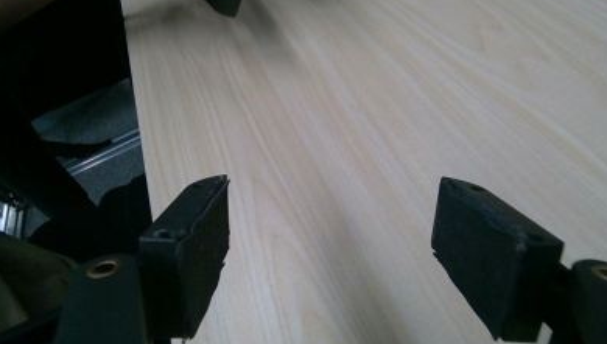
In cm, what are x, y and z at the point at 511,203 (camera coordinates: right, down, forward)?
(10.0, 1.5, 16.4)

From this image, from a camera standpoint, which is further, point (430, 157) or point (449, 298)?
point (430, 157)

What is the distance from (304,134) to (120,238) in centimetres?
23.2

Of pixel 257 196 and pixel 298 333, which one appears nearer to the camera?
pixel 298 333

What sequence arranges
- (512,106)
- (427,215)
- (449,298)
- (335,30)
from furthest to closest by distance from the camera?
(335,30)
(512,106)
(427,215)
(449,298)

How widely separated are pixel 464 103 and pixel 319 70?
0.100 m

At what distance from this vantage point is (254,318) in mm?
165

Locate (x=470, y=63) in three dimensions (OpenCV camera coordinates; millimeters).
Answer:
(106, -69, 216)

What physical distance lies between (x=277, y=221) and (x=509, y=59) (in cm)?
17.3

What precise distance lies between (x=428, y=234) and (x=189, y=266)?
0.423ft

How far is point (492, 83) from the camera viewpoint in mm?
203

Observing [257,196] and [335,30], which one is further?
[335,30]

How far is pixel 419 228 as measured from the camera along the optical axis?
0.554ft

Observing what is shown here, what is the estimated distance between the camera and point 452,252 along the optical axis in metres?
0.091

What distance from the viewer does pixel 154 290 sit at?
68mm

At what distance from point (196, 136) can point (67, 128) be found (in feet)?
4.715

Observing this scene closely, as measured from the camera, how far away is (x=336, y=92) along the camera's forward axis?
0.230 metres

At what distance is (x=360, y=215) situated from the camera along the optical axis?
18.0 cm

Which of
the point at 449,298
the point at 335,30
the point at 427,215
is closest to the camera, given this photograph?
the point at 449,298

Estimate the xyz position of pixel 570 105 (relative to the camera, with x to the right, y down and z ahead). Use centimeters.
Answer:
(14.4, -3.6, 18.4)

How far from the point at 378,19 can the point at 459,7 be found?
0.057 metres

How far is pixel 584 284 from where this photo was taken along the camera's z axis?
61 millimetres

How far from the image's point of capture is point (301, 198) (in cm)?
19.4
